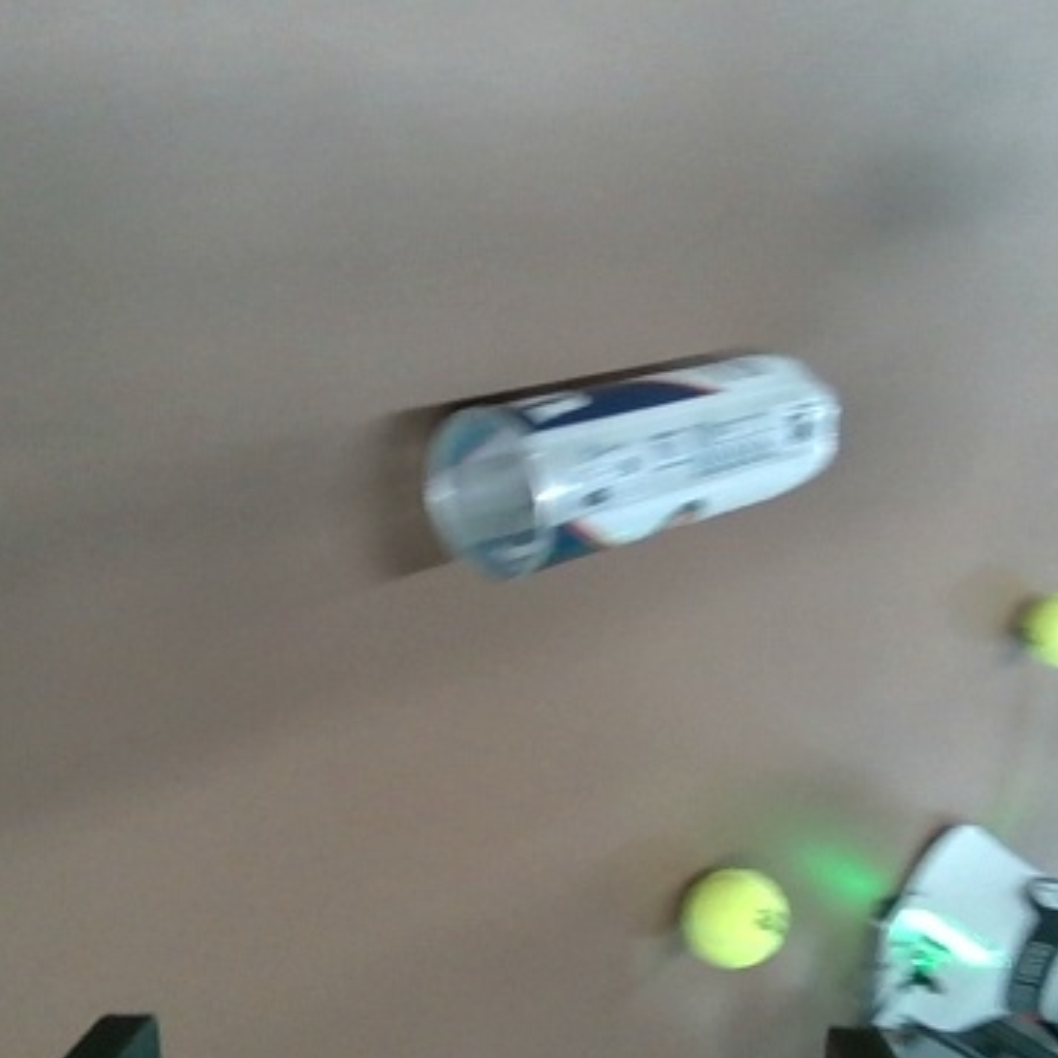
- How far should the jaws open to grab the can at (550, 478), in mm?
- approx. 71 millimeters
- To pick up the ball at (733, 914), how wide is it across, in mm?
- approx. 73 millimeters
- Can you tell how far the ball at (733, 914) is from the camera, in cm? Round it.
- approx. 75 centimeters
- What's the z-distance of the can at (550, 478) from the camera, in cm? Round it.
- approx. 47 centimeters
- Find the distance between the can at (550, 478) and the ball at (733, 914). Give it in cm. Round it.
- approx. 40 centimeters
